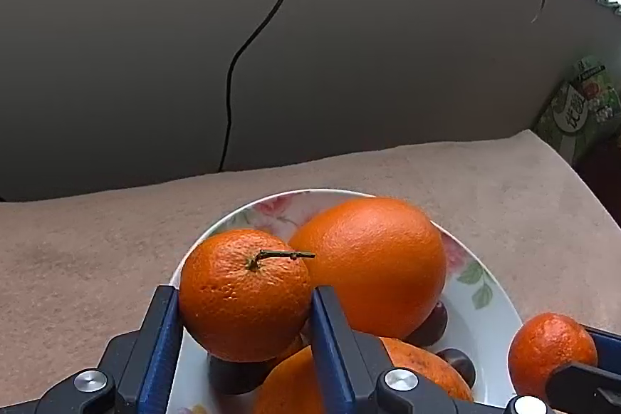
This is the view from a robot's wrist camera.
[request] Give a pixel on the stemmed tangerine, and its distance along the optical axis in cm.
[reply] (244, 303), 10.2 centimeters
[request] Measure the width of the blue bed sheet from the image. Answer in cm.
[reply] not in frame
